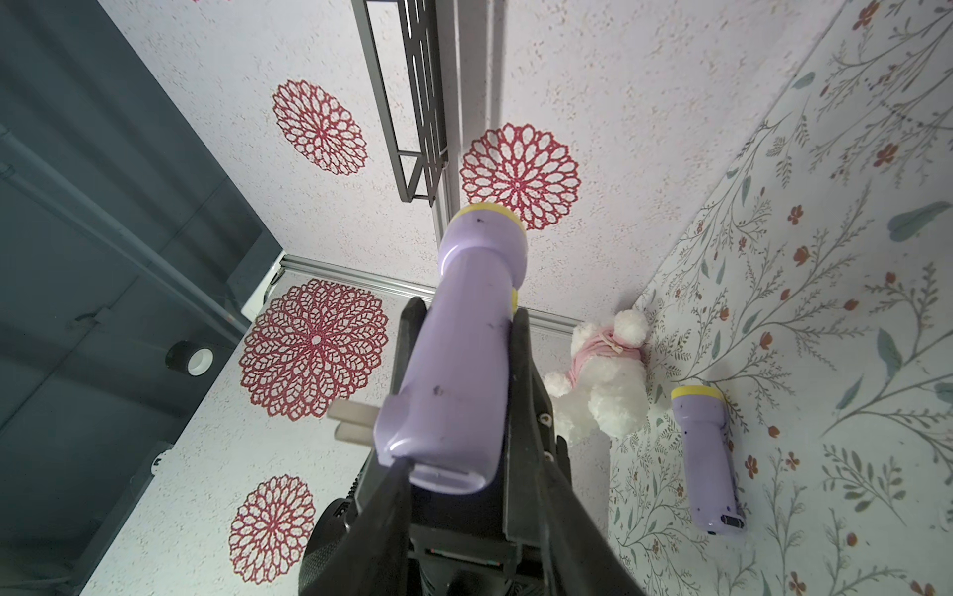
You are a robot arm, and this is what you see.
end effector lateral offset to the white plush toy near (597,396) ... right: 166 millimetres
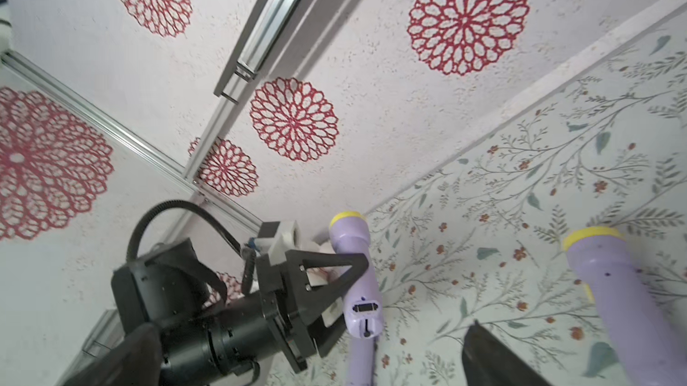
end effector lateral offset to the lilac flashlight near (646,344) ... right: 238 millimetres
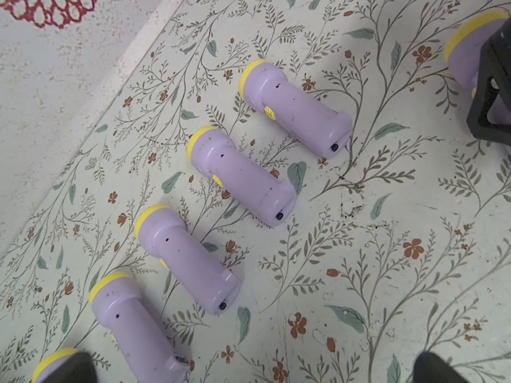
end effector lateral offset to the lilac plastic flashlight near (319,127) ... right: 51 millimetres
